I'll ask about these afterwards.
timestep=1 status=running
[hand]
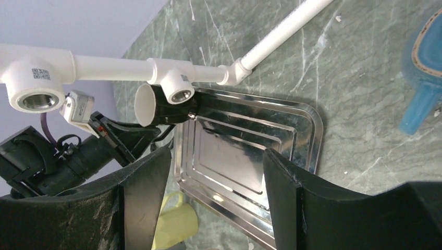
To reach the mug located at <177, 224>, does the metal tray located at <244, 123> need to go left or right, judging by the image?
Left
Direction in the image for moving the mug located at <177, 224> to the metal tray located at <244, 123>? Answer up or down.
Up
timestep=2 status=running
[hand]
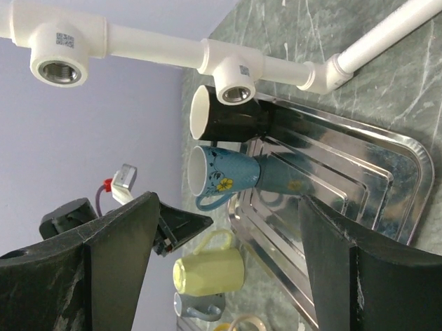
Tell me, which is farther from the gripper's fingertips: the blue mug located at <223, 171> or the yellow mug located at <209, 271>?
The yellow mug
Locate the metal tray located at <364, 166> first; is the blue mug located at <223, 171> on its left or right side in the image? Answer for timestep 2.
Left
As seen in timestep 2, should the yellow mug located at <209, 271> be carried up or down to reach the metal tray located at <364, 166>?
Up
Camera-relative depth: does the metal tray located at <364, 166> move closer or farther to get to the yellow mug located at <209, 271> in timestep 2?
Farther
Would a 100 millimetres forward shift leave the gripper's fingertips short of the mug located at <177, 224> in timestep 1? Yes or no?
No
